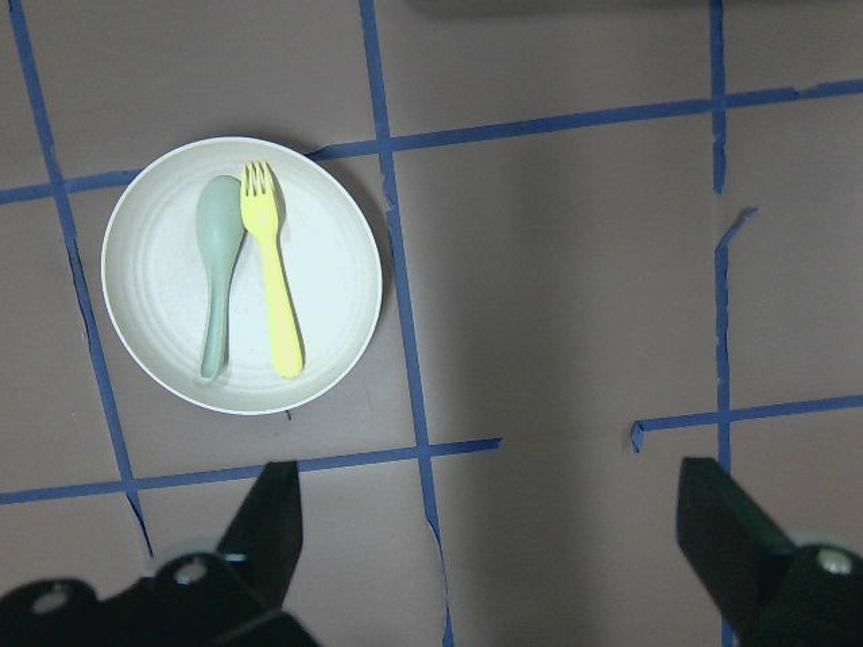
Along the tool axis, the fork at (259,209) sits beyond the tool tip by 30.2 cm.
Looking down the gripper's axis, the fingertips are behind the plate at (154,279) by 31.3 cm.
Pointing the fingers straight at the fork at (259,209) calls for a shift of 14.8 cm to the left and 5.7 cm up.
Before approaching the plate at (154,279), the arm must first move 23.3 cm to the left and 0.5 cm up.
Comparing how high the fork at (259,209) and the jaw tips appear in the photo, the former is higher.
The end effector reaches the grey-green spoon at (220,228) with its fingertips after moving 17.8 cm to the left, 4.3 cm up and 30.4 cm forward.
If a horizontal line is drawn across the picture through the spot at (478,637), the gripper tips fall above it.
